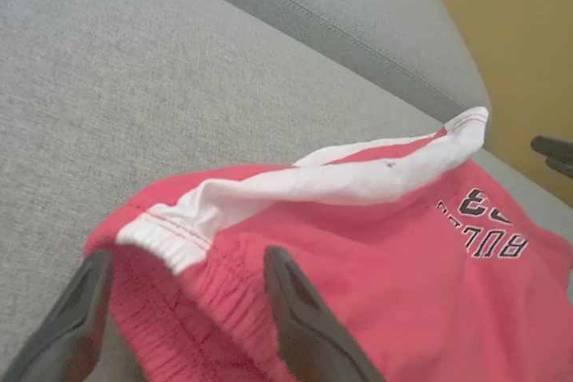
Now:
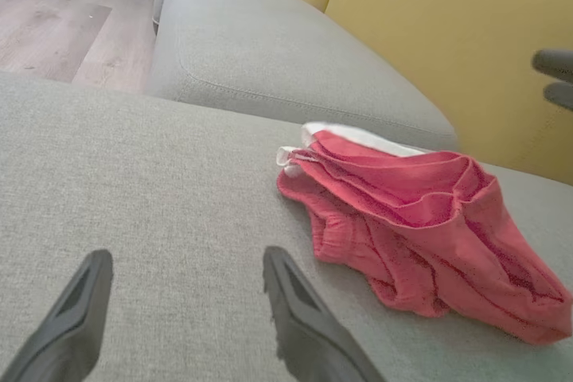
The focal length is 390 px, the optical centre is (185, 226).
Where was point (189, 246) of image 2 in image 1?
hidden
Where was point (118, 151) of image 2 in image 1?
[105, 62]
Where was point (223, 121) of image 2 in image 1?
[263, 44]
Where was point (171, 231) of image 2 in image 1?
hidden
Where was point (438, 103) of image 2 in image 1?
[483, 78]
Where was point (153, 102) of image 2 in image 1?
out of view
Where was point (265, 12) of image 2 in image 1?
out of view
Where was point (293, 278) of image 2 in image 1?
on the gripper
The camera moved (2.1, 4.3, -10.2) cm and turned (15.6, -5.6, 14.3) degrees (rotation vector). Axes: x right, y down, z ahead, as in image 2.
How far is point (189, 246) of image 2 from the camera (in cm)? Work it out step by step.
Same point in image 1: hidden, so can't triangulate
Estimated depth ≈ 24.1 cm
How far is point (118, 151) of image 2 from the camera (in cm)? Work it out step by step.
Same point in image 1: (105, 62)
Lens distortion: small
With the camera's turn undone = (105, 62) rotated by (-15.6, 5.6, -14.3) degrees = (126, 195)
Parallax in y = 195 - 151 = 44 px
Pixels from centre = 195 - 226 = -31 px
Depth = (focal length * move down - pixels from centre * move ahead) / parallax = (390 * 4.3 - (-31) * (-10.2)) / 44 = (1677 - 316.2) / 44 = 1360.8 / 44 = 30.9 cm
